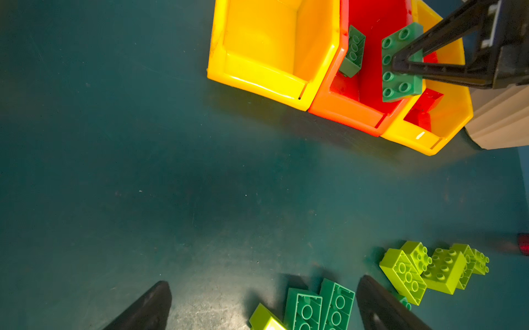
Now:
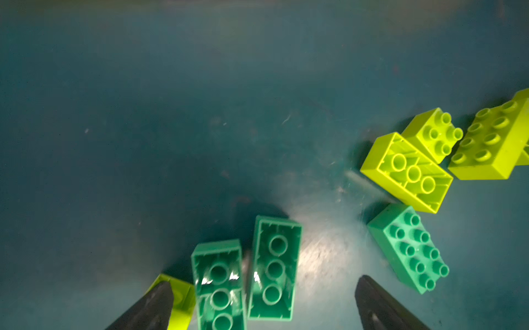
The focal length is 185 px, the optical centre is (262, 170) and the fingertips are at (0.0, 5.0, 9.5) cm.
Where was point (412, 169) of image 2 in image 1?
[408, 274]
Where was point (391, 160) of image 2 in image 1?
[398, 265]
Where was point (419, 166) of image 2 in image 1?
[411, 273]
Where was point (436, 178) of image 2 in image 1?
[419, 283]
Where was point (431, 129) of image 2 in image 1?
[418, 253]
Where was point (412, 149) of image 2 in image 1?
[408, 262]
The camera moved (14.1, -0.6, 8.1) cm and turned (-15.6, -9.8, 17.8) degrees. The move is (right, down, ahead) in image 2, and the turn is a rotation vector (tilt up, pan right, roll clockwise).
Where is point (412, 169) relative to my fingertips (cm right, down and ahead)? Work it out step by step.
In image 1: (408, 274)
Lens distortion: small
With the camera's turn undone = (408, 274) rotated by (15.6, 9.8, -17.8) degrees = (473, 171)
Parallax in x = 473 − 412 = 61 px
Pixels from centre = 473 − 262 = 211 px
Depth = (focal length × move right − pixels from centre × move ahead) / parallax = (185 × 14.1 − 211 × 8.1) / 61 = (2608.5 − 1709.1) / 61 = 899.4 / 61 = 14.7 cm
Right of the camera = (x − centre x) × depth / focal length = (412 − 262) × 14.7 / 185 = 11.9 cm
Down from the camera = (y − centre y) × depth / focal length = (169 − 170) × 14.7 / 185 = -0.1 cm
Offset = (right, down, depth) − fingertips = (11.9, -0.1, 14.7) − (0.0, 5.0, 9.5) = (11.9, -5.1, 5.2) cm
Is that point where the fingertips would close? no
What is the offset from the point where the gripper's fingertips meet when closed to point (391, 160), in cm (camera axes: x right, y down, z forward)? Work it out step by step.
In image 1: (398, 265)
Lens distortion: small
With the camera's turn undone = (398, 265) rotated by (15.6, 9.8, -17.8) degrees = (459, 165)
Parallax in x = 459 − 391 = 68 px
Pixels from centre = 459 − 262 = 197 px
Depth = (focal length × move right − pixels from centre × move ahead) / parallax = (185 × 14.1 − 197 × 8.1) / 68 = (2608.5 − 1595.7) / 68 = 1012.8 / 68 = 14.9 cm
Right of the camera = (x − centre x) × depth / focal length = (391 − 262) × 14.9 / 185 = 10.4 cm
Down from the camera = (y − centre y) × depth / focal length = (160 − 170) × 14.9 / 185 = -0.8 cm
Offset = (right, down, depth) − fingertips = (10.4, -0.8, 14.9) − (0.0, 5.0, 9.5) = (10.4, -5.8, 5.4) cm
Is that point where the fingertips would close? no
